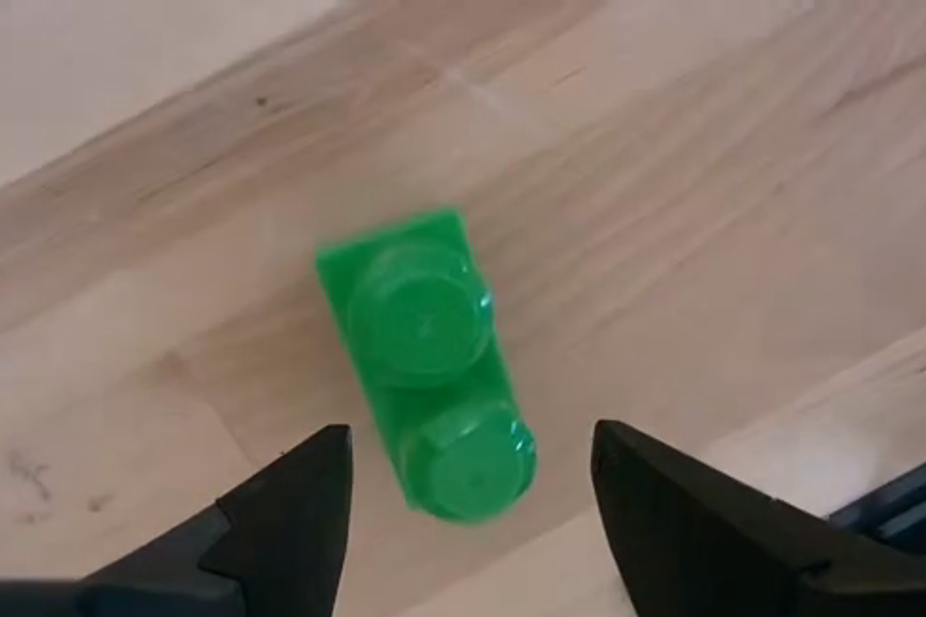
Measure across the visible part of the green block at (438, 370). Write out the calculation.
True size ≈ 2.9 cm
Opposite edges: (367, 398), (498, 348)
Apparent size = √((498 - 367)² + (398 - 348)²) = 140 px
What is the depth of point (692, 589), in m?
0.072
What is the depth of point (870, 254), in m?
0.169
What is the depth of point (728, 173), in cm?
15.5
